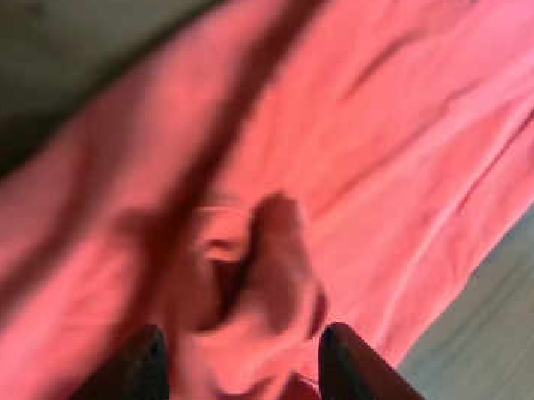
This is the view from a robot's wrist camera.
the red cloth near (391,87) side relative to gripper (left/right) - Right
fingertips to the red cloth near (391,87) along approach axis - 13.8 cm
